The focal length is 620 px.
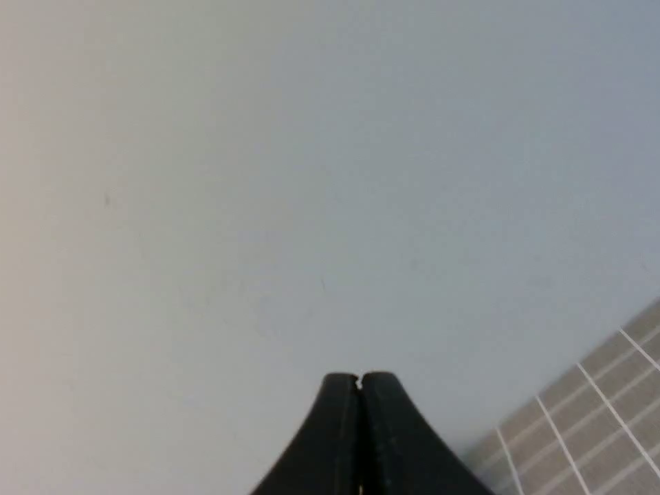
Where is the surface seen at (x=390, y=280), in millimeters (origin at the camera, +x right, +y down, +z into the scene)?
(54, 29, 550)

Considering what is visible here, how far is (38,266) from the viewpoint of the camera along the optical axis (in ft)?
1.668

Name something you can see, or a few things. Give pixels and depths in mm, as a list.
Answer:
- wall (229, 172): 488 mm

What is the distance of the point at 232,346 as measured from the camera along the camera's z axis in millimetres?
569

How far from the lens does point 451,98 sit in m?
0.476

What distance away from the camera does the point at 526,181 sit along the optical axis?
1.693 feet

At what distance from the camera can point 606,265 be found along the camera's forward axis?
54.9cm

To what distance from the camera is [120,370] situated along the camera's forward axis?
57.4cm

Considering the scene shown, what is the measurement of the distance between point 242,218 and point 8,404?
11.39 inches

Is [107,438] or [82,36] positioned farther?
[107,438]

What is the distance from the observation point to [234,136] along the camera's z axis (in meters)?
0.473

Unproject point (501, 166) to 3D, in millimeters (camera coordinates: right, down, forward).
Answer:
(139, -66, 507)

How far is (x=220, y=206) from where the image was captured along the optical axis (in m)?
0.506

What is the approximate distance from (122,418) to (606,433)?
0.423 m

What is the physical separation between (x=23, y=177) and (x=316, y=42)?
0.243 meters

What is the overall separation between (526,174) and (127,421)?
0.426m
